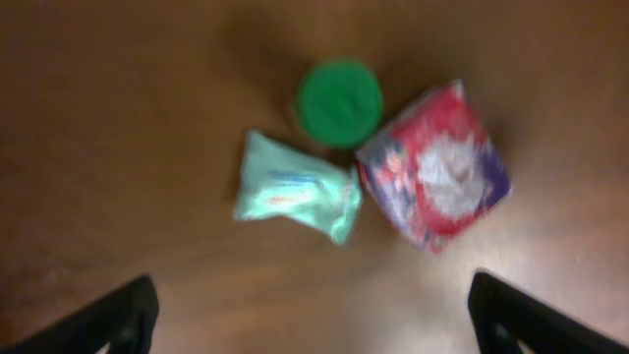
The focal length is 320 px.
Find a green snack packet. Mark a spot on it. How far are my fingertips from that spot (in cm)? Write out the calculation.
Where the fingertips would meet: pixel (312, 290), depth ≈ 9.5 cm
Green snack packet: pixel (298, 188), depth ≈ 29.2 cm
Ahead = object depth - fingertip depth = 29.2 - 9.5 = 19.7 cm
Right of the fingertips ≈ -1.5 cm
Down from the fingertips ≈ -2.4 cm
Straight-line distance = √(ahead² + right² + down²) = √(19.7² + (-1.5)² + (-2.4)²) = 19.9 cm
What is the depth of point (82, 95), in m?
0.28
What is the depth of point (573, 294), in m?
0.45
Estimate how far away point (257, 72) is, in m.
0.31
